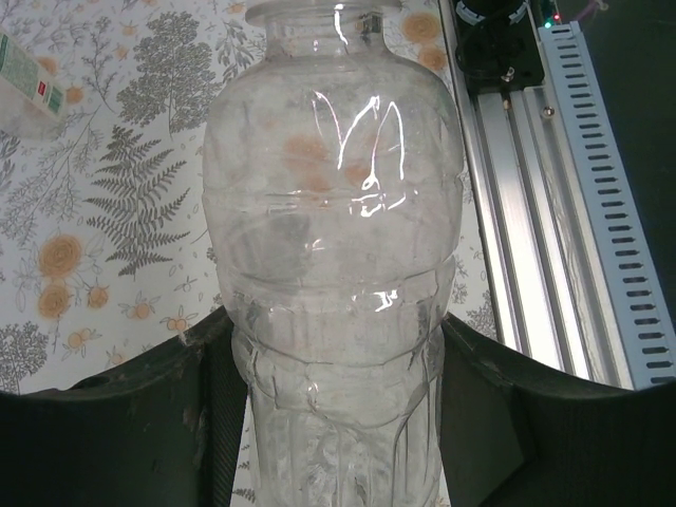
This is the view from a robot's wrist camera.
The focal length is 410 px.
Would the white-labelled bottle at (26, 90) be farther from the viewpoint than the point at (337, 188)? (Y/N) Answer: Y
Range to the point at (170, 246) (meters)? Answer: 0.364
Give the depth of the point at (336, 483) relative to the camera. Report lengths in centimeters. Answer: 9.2
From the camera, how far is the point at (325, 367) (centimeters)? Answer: 8.3
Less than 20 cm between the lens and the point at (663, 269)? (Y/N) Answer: N
